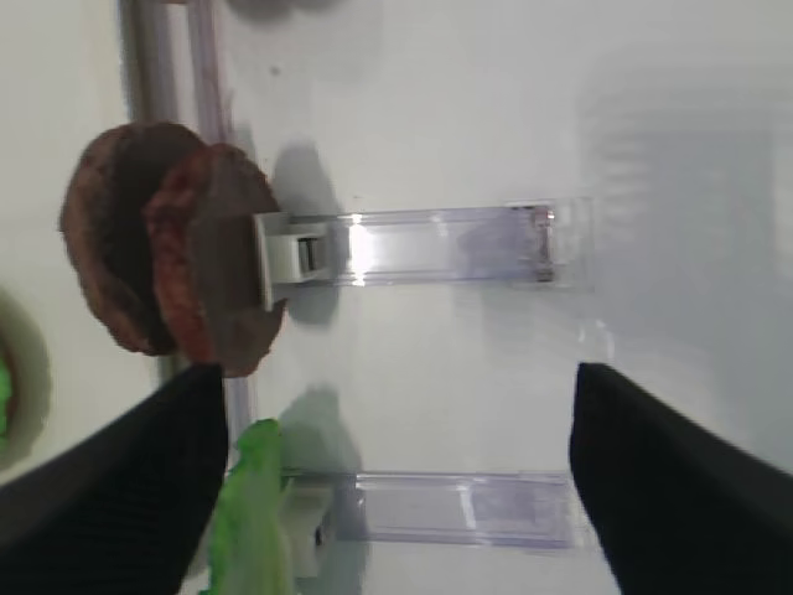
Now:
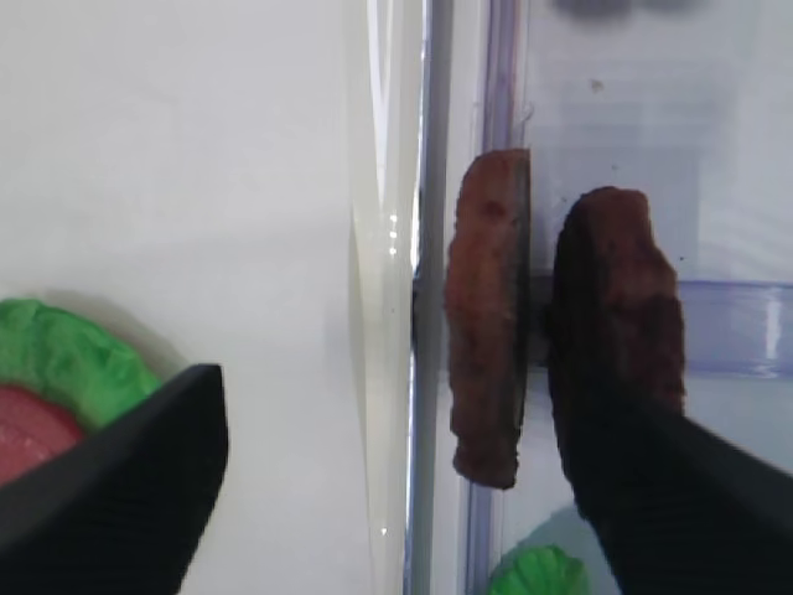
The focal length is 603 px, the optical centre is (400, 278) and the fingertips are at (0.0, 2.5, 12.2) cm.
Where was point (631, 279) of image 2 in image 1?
[163, 196]
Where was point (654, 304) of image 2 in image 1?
[164, 211]
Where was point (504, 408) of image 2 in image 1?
[102, 288]
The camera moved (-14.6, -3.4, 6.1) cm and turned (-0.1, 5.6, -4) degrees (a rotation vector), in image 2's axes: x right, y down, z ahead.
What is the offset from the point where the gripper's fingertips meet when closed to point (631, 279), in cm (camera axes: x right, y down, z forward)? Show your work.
In image 1: (163, 196)
Lens distortion: small
Corrected for the turn = (163, 196) rotated by (0.1, -5.6, 4) degrees = (99, 172)
Shift in x = 99 - 631 = -532 px
Pixels from centre = 99 - 400 = -301 px
Depth = (focal length * move right - pixels from centre * move ahead) / shift = (603 * (-14.6) - (-301) * 6.1) / (-532) = (-8803.8 - (-1836.1)) / (-532) = -6967.7 / (-532) = 13.1 cm
Right of the camera = (x - centre x) * depth / focal length = (631 - 400) * 13.1 / 603 = 5.0 cm
Down from the camera = (y - centre y) * depth / focal length = (279 - 278) * 13.1 / 603 = 0.0 cm
Offset = (right, down, depth) - fingertips = (5.0, 0.0, 13.1) - (0.0, 2.5, 12.2) = (5.0, -2.5, 0.9) cm
Would closing now pinch that exact spot? no
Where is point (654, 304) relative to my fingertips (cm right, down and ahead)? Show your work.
In image 1: (164, 211)
Lens distortion: small
Corrected for the turn = (164, 211) rotated by (0.1, -5.6, 4) degrees = (99, 188)
Shift in x = 99 - 654 = -555 px
Pixels from centre = 99 - 400 = -301 px
Depth = (focal length * move right - pixels from centre * move ahead) / shift = (603 * (-14.6) - (-301) * 6.1) / (-555) = (-8803.8 - (-1836.1)) / (-555) = -6967.7 / (-555) = 12.6 cm
Right of the camera = (x - centre x) * depth / focal length = (654 - 400) * 12.6 / 603 = 5.3 cm
Down from the camera = (y - centre y) * depth / focal length = (304 - 278) * 12.6 / 603 = 0.5 cm
Offset = (right, down, depth) - fingertips = (5.3, 0.5, 12.6) - (0.0, 2.5, 12.2) = (5.3, -2.0, 0.4) cm
Would closing now pinch that exact spot? no
